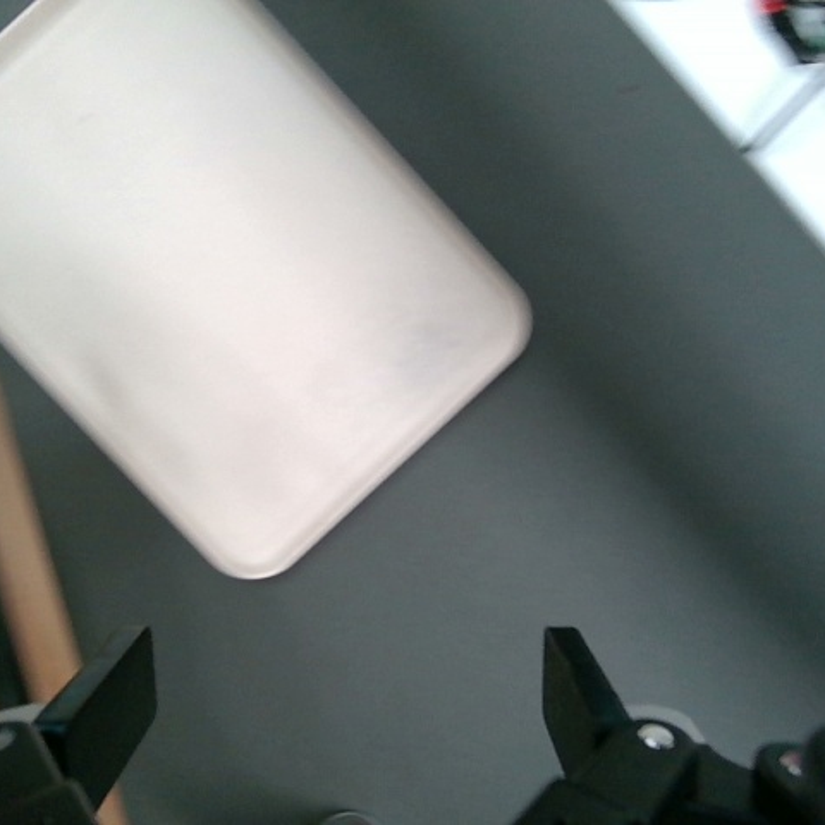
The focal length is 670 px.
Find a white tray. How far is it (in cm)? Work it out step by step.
Location: (205, 253)
Opposite edges: (2, 36), (398, 463)
Size in pixels = √((398 - 2)² + (463 - 36)²) = 582 px
Physical size ≈ 39.3 cm
Depth = focal length · physical size / size in pixels = 670 · 39.3 / 582 = 45.2 cm
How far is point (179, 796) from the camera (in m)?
0.46
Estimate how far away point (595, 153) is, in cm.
46.4
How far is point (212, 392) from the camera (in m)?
0.45
